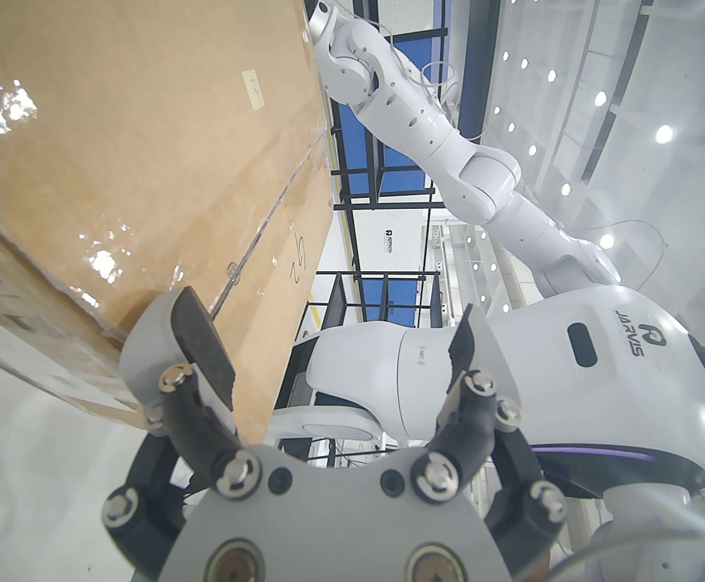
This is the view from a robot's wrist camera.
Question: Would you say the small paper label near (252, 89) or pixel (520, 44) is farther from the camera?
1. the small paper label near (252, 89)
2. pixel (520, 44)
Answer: 2

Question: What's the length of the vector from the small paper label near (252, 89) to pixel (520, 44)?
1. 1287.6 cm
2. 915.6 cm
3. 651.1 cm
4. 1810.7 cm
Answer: 3

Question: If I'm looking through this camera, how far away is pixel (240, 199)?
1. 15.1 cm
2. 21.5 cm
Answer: 1

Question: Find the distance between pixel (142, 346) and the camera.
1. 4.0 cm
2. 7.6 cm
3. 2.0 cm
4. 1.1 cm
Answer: 2

